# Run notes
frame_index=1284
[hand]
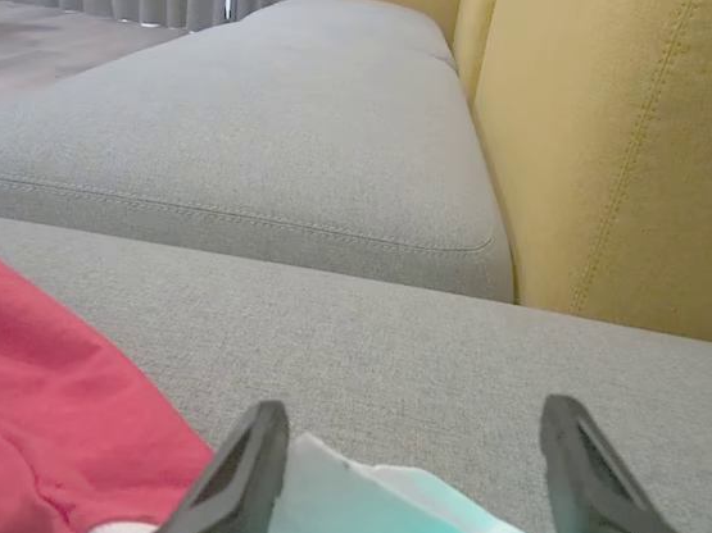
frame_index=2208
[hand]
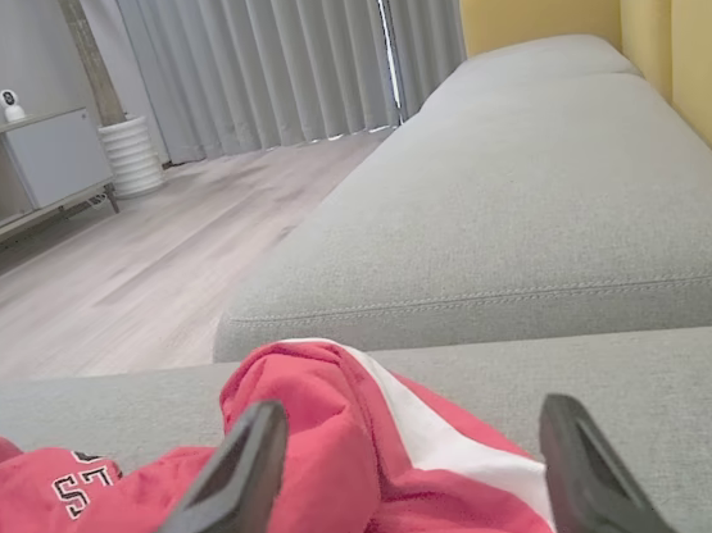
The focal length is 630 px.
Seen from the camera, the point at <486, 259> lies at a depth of 22.5 in.
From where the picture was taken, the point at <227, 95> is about 158.4 in away.
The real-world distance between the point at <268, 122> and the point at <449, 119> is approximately 115.9 in.
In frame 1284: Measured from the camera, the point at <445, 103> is 39.2 in away.
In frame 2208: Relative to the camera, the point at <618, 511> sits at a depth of 3.0 in.
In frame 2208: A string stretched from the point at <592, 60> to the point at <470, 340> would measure 55.6 in.
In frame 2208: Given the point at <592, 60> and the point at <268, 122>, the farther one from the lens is the point at <268, 122>.
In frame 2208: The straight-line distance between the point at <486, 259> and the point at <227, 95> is 145.5 in.
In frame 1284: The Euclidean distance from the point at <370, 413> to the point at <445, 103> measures 32.4 in.
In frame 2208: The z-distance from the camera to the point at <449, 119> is 47.7 in.
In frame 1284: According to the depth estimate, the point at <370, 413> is 9.5 in from the camera.
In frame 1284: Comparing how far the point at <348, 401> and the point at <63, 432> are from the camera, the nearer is the point at <63, 432>.
